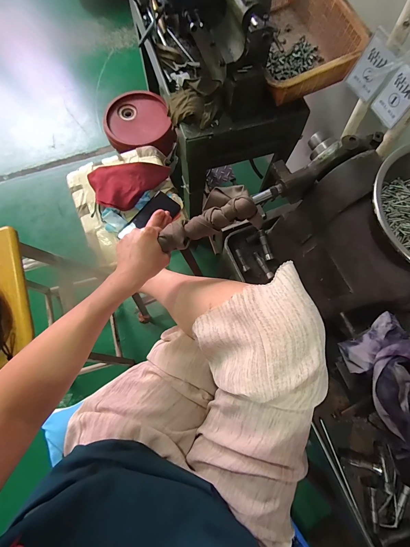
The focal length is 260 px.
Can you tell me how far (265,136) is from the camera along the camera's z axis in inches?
30.18

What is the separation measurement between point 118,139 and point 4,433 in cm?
116.1

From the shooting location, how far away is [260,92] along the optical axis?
693mm

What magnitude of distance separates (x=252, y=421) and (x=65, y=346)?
0.244 meters

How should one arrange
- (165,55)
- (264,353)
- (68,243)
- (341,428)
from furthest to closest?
(68,243) > (165,55) > (341,428) > (264,353)

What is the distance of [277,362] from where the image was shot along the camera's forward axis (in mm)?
295

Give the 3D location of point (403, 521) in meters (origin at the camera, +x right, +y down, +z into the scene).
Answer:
(0.370, 0.462, 0.484)

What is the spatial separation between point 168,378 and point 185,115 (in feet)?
2.120

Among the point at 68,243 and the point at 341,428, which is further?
the point at 68,243

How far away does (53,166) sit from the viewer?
1450 mm

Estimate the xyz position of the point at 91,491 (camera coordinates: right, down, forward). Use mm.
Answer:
(-111, 214, 255)

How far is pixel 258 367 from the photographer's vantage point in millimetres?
303

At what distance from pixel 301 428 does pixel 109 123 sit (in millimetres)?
1269

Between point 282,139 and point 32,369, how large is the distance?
2.770 ft

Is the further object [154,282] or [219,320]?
[154,282]

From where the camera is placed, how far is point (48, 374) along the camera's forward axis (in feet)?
0.939

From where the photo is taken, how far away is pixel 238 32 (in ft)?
1.975

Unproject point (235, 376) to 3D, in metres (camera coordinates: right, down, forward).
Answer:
(0.038, 0.128, 0.322)

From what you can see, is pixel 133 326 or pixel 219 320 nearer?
pixel 219 320

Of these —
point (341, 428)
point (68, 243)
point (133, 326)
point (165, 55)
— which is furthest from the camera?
point (68, 243)

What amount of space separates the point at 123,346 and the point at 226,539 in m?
1.020

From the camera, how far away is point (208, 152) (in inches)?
30.11

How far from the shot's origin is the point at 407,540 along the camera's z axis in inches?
18.46
